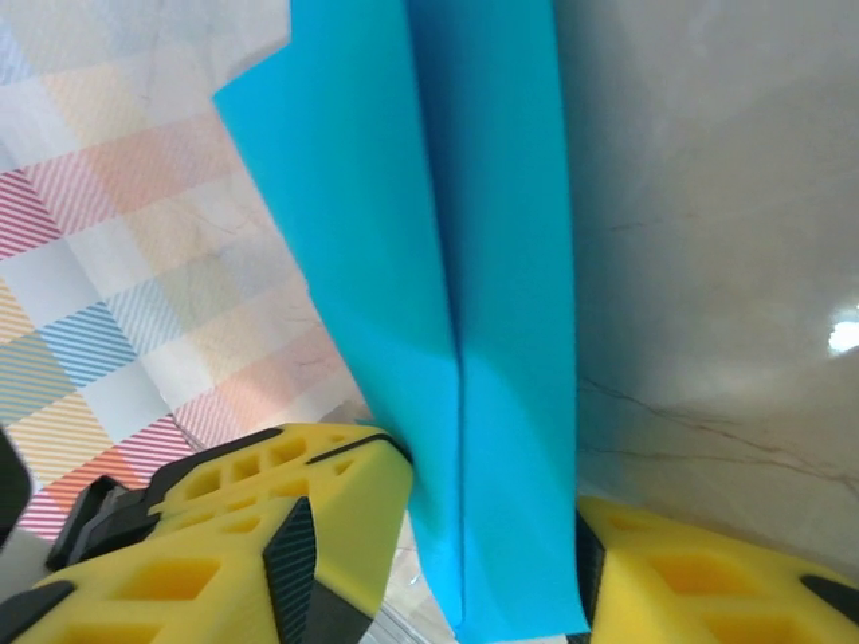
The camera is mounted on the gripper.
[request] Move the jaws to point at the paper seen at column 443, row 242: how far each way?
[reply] Lining up the fingers on the paper seen at column 443, row 242 means moving them 2 mm to the right and 46 mm up.
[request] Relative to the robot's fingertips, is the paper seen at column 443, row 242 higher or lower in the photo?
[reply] In the photo, the paper seen at column 443, row 242 appears higher than the robot's fingertips.
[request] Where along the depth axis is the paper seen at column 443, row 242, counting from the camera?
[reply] The paper seen at column 443, row 242 sits 87 mm from the camera.
